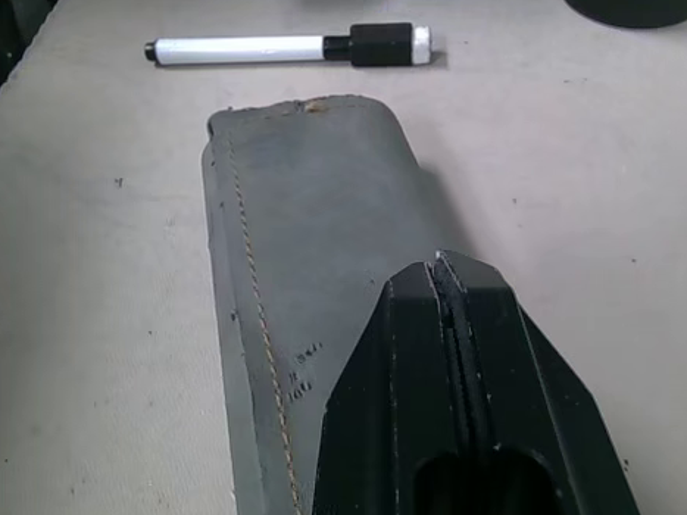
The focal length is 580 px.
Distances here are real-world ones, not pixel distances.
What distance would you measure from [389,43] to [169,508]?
15.1 cm

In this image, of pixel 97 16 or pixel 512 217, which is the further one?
pixel 97 16

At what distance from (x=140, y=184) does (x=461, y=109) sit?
0.103m

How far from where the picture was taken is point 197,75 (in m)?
0.207

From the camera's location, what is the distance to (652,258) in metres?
0.145

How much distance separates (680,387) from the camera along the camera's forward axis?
0.408ft

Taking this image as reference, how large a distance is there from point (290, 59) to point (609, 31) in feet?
0.375

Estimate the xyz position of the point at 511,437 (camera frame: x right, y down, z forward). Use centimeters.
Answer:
(1.7, 1.8, 5.7)

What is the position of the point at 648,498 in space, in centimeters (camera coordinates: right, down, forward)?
(6.1, 4.8, 11.2)

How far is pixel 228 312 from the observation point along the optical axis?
117mm

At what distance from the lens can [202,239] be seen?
16.5cm

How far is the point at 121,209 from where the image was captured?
6.88 inches

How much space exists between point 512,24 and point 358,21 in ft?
0.189

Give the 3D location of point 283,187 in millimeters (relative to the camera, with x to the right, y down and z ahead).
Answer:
(-14, -17, 138)

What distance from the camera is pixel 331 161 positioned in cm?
14.3

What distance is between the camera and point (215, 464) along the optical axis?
0.416 ft

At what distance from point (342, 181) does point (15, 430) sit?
0.094 metres

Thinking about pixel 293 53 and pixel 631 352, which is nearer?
pixel 631 352

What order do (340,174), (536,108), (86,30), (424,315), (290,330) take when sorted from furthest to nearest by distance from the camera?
1. (86,30)
2. (536,108)
3. (340,174)
4. (290,330)
5. (424,315)

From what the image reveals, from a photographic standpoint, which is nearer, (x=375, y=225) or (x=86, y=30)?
(x=375, y=225)

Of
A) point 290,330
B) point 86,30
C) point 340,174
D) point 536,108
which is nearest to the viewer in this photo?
point 290,330

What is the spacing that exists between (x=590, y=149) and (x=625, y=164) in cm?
1.1

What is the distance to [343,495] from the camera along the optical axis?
0.186ft
